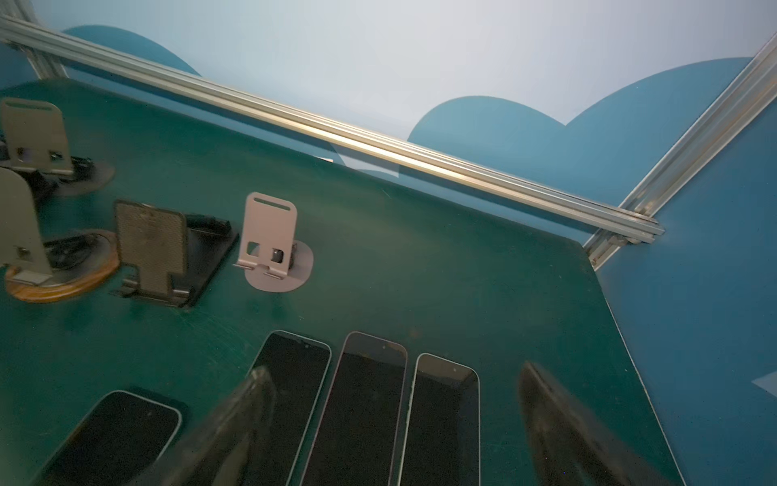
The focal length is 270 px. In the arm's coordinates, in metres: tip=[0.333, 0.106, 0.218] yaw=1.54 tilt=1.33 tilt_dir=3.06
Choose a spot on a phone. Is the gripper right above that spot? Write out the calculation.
Phone: pixel (352, 452)
Where the gripper would land: (339, 485)
Gap right in the picture ≈ 0.008 m
Gap up in the picture ≈ 0.020 m
Picture right, in the arm's axes = (cos(yaw), sin(yaw)) = (cos(1.54), sin(1.54)) = (0.031, 1.000)
Picture up, in the arm's axes = (-sin(yaw), cos(yaw)) = (-1.000, 0.031)
Move = gap right × picture right + gap up × picture up = 0.008 × (0.031, 1.000) + 0.020 × (-1.000, 0.031) = (-0.020, 0.009) m
Goal = tip + move = (0.333, 0.106) + (-0.020, 0.009) = (0.313, 0.115) m
Length of the move = √((-0.020)² + 0.009²) = 0.022 m
Lined up (within 0.02 m)? 0.022 ≥ 0.02, so no
